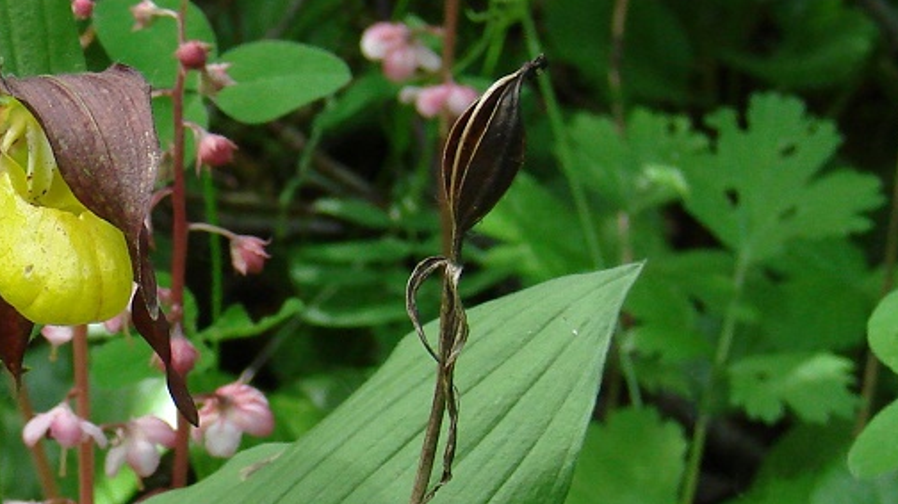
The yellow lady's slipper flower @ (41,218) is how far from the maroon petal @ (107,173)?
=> 23 mm.
